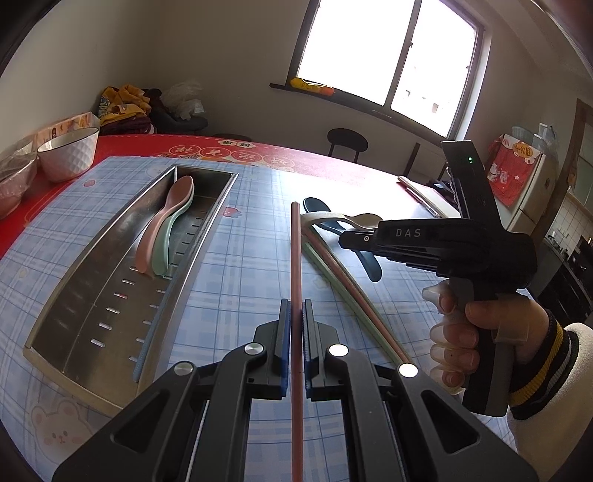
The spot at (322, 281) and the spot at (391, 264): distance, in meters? 0.110 m.
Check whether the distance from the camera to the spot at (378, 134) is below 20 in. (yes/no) No.
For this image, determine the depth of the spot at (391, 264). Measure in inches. 10.7 in.
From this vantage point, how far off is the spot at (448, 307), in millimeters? 136 mm.
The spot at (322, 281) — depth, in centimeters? 21.9 cm.
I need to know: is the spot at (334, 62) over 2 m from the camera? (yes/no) No.
